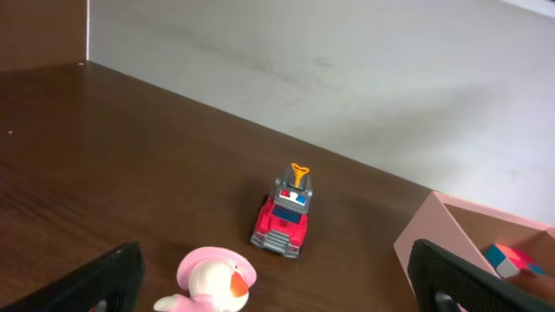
- Suppose I rotate this shot 90° counterclockwise to make it portrait. Will the toy sit higher or lower in the frame than the multicoloured puzzle cube @ (507, 259)?
- lower
- Would a leftward swipe starting at the toy, as seen by the camera, head toward the multicoloured puzzle cube @ (507, 259)?
- no
